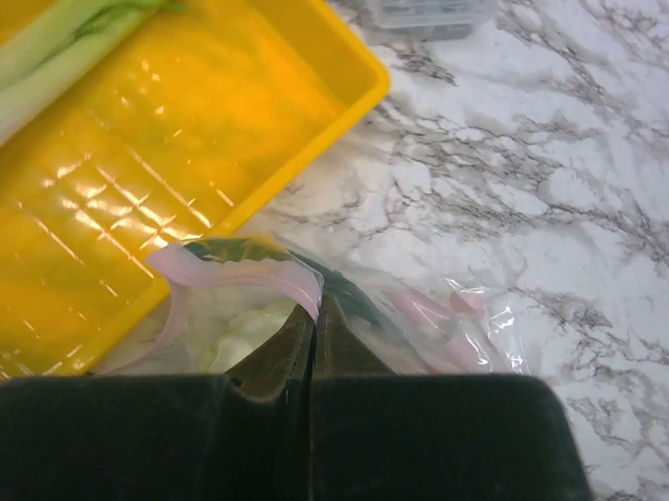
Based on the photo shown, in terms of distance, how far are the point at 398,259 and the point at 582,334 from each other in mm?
221

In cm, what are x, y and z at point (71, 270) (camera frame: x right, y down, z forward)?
(-19.4, 1.3, 29.6)

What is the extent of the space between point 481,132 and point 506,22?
147mm

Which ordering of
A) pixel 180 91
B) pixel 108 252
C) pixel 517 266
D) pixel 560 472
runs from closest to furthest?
pixel 560 472 → pixel 108 252 → pixel 180 91 → pixel 517 266

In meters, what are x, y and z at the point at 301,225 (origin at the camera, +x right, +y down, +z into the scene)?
(-0.031, -0.023, 0.356)

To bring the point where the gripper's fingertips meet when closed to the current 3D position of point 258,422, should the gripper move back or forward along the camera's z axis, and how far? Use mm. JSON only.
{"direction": "back", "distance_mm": 103}

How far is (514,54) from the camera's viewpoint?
1.506ft

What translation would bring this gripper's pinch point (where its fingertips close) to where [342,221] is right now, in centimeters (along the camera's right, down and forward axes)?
(1.1, -4.7, 21.8)

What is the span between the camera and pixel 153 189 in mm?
322

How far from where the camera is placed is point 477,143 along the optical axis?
1.392 feet

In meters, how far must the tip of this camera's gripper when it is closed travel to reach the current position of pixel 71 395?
0.117

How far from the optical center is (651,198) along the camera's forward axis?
0.487 meters

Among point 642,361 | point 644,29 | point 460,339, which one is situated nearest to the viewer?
point 460,339

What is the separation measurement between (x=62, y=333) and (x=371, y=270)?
9.58 inches

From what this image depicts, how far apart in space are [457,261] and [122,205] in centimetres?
29.6

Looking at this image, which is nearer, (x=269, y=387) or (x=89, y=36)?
(x=269, y=387)

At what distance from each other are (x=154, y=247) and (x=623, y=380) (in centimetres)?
48.2

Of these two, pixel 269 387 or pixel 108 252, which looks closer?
pixel 269 387

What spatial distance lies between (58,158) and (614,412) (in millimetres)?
565

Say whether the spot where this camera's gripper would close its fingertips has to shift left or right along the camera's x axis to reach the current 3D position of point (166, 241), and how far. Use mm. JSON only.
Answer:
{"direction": "left", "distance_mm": 127}

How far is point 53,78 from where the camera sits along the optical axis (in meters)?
0.292

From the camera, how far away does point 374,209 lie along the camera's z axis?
0.378 meters

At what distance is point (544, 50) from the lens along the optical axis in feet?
1.553

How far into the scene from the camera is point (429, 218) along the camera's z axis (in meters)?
0.394

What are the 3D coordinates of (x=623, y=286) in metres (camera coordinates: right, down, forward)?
(0.319, 0.038, 0.453)

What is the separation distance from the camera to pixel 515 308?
40.7 centimetres

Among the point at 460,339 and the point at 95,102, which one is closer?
the point at 95,102
